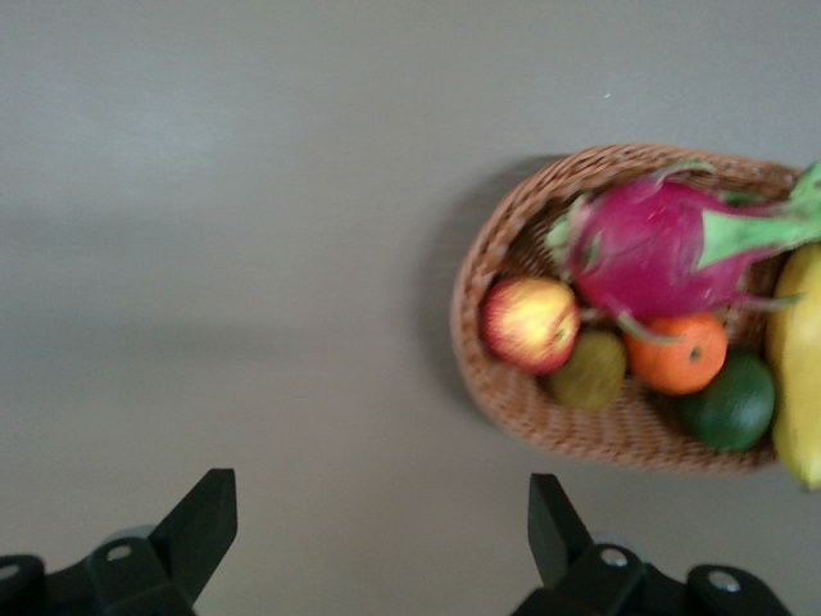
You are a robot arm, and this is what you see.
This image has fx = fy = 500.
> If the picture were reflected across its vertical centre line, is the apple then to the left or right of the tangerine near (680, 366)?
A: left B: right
B: right
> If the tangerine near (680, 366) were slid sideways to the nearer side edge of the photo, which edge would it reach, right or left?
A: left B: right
B: right
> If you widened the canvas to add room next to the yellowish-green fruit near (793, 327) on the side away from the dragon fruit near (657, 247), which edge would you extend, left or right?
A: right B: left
A: right
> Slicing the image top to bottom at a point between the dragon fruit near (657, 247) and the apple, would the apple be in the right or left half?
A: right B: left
B: left
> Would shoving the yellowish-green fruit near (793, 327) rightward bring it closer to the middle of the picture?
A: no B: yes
A: no
